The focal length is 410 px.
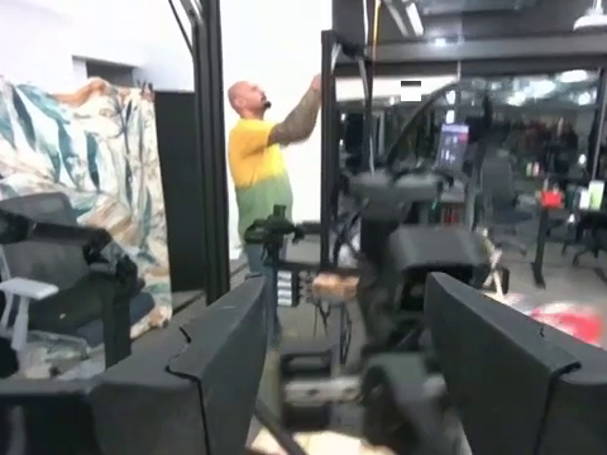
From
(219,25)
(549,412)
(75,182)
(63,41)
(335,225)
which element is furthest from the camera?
(63,41)

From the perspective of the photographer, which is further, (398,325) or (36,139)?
(36,139)

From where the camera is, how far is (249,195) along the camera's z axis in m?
2.101

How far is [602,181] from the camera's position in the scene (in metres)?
3.859

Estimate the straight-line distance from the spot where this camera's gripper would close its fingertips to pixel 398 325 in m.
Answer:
0.133

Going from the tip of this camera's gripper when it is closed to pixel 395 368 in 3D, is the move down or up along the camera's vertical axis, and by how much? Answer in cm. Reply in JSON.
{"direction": "down", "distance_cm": 5.5}

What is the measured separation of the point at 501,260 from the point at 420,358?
197.15 inches

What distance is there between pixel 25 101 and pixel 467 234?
9.205 ft

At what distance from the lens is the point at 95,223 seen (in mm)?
2780

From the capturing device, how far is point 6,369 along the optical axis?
7.705 feet

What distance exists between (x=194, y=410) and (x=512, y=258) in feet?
17.293

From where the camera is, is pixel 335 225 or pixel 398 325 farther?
pixel 335 225

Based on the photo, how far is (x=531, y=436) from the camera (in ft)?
0.211

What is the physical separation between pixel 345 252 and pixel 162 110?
2013mm

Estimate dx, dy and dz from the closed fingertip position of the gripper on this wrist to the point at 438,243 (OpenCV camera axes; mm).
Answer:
(63, -8, 124)

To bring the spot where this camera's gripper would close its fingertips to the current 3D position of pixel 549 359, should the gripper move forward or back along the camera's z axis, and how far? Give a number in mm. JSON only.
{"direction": "back", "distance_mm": 46}

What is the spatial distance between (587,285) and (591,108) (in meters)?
1.862

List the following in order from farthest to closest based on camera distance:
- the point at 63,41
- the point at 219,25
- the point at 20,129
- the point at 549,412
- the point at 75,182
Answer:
1. the point at 63,41
2. the point at 75,182
3. the point at 20,129
4. the point at 219,25
5. the point at 549,412

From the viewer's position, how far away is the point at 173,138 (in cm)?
329.4

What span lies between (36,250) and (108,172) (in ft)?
2.765

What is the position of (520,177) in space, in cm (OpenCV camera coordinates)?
(229.6, -52.8, 424.6)

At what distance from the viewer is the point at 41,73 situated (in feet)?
10.611

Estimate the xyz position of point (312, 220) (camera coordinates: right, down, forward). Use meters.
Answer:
(0.053, -0.038, 2.227)

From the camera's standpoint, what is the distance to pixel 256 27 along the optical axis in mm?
3298

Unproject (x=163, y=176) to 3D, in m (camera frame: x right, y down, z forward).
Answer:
(-1.108, -0.408, 3.299)

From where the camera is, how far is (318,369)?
23.6 cm

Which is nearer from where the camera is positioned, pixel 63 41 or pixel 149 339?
pixel 149 339
